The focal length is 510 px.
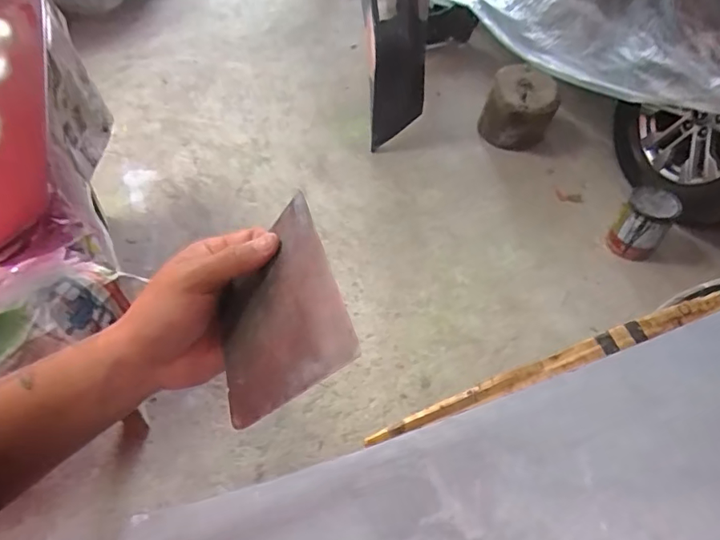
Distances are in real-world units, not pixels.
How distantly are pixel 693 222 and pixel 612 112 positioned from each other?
1.786ft

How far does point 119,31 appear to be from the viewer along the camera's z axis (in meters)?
2.312

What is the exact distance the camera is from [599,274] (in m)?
1.702

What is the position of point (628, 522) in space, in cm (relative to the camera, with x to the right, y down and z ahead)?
(15.4, 14.5, 28.5)

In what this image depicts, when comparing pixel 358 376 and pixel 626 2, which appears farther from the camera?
pixel 626 2

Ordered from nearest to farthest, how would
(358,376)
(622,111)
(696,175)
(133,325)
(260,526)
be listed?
(133,325) → (260,526) → (358,376) → (696,175) → (622,111)

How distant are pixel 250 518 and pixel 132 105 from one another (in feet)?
6.791

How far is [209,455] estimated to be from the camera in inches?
51.36

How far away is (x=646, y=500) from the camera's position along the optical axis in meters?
0.297

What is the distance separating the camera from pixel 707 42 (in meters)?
1.593

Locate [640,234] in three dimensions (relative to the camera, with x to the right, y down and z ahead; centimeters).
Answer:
(93.2, -11.8, 168.7)

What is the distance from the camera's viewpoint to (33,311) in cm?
68.8

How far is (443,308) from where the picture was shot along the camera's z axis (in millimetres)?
1655

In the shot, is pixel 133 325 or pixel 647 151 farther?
pixel 647 151

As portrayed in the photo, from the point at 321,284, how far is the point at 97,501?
1.305m

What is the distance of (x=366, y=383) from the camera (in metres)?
1.492

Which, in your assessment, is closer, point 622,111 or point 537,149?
point 622,111

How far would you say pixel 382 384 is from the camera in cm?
152.5

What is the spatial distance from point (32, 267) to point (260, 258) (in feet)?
1.870

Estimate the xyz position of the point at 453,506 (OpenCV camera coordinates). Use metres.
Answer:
(0.065, 0.165, 0.350)

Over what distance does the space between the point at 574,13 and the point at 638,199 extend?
37.39 inches

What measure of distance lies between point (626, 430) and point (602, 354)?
0.163m

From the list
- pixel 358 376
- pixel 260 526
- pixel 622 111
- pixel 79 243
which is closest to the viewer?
pixel 260 526
